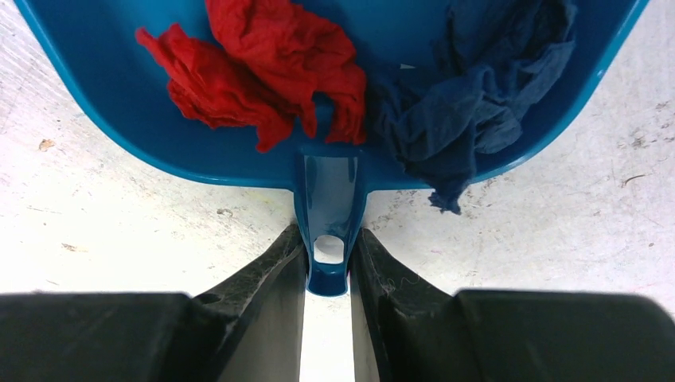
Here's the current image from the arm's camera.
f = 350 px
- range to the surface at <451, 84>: 8 cm.
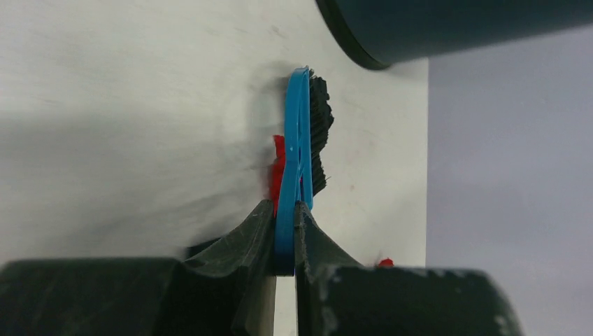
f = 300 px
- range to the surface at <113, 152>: 14 cm.
